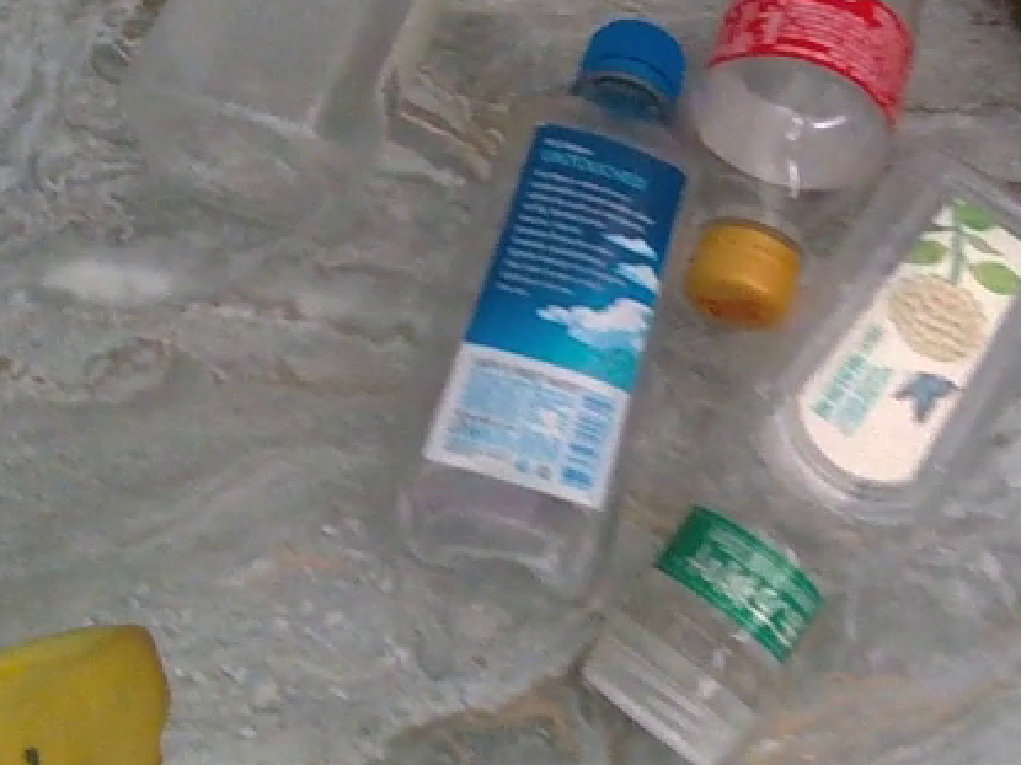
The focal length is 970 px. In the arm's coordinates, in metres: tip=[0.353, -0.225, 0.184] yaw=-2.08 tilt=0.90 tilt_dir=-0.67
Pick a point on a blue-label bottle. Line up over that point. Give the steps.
Blue-label bottle: at (554, 316)
Where the gripper would land: (514, 729)
Error right in the image ≈ 0.001 m
Error up in the image ≈ 0.086 m
Image right, in the arm's axes = (cos(yaw), sin(yaw)) = (cos(-2.08), sin(-2.08)) = (-0.487, -0.873)
Image up, in the arm's axes = (-sin(yaw), cos(yaw)) = (0.873, -0.487)
Move = error right × image right + error up × image up = 0.001 × (-0.487, -0.873) + 0.086 × (0.873, -0.487) = (0.075, -0.043) m
Goal = tip + move = (0.353, -0.225) + (0.075, -0.043) = (0.428, -0.268) m
Length of the move = √(0.075² + (-0.043)²) = 0.086 m
Already lined up (within 0.02 m)? 0.086 ≥ 0.02, so no
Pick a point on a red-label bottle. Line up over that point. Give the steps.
Red-label bottle: at (805, 89)
Where the gripper would land: (514, 729)
Error right in the image ≈ 0.066 m
Error up in the image ≈ 0.157 m
Image right, in the arm's axes = (cos(yaw), sin(yaw)) = (cos(-2.08), sin(-2.08)) = (-0.487, -0.873)
Image up, in the arm's axes = (-sin(yaw), cos(yaw)) = (0.873, -0.487)
Move = error right × image right + error up × image up = 0.066 × (-0.487, -0.873) + 0.157 × (0.873, -0.487) = (0.105, -0.134) m
Goal = tip + move = (0.353, -0.225) + (0.105, -0.134) = (0.458, -0.359) m
Length of the move = √(0.105² + (-0.134)²) = 0.170 m
Already lined up (within 0.02 m)? 0.170 ≥ 0.02, so no
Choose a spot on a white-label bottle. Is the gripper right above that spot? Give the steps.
White-label bottle: at (916, 350)
Where the gripper would land: (514, 729)
Error right in the image ≈ 0.087 m
Error up in the image ≈ 0.082 m
Image right, in the arm's axes = (cos(yaw), sin(yaw)) = (cos(-2.08), sin(-2.08)) = (-0.487, -0.873)
Image up, in the arm's axes = (-sin(yaw), cos(yaw)) = (0.873, -0.487)
Move = error right × image right + error up × image up = 0.087 × (-0.487, -0.873) + 0.082 × (0.873, -0.487) = (0.029, -0.116) m
Goal = tip + move = (0.353, -0.225) + (0.029, -0.116) = (0.382, -0.341) m
Length of the move = √(0.029² + (-0.116)²) = 0.120 m
Lined up (within 0.02 m)? 0.120 ≥ 0.02, so no
